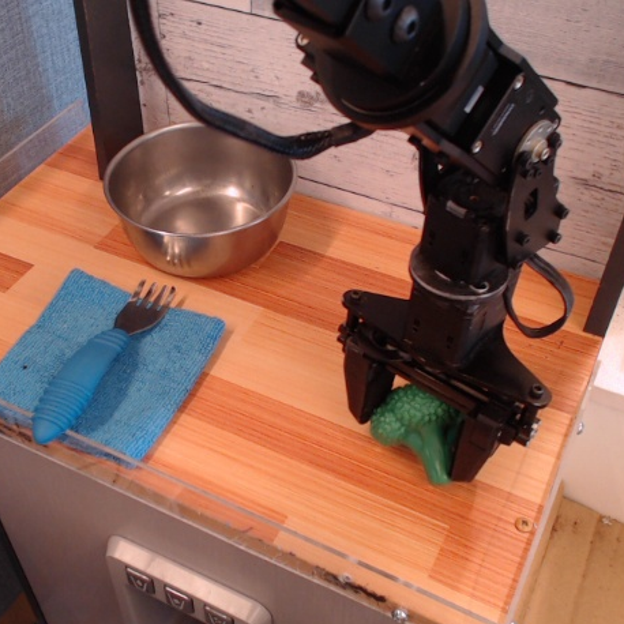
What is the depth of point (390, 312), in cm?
38.1
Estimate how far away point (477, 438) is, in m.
0.36
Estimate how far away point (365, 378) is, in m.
0.39
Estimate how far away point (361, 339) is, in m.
0.39
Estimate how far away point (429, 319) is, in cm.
34.8
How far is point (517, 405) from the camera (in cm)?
35.7
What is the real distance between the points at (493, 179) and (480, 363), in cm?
10.4
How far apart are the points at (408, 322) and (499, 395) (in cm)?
5.1
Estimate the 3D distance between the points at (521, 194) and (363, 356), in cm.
12.3
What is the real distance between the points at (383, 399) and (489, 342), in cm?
7.6
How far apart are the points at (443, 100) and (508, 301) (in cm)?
16.8
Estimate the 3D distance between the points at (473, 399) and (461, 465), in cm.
3.5
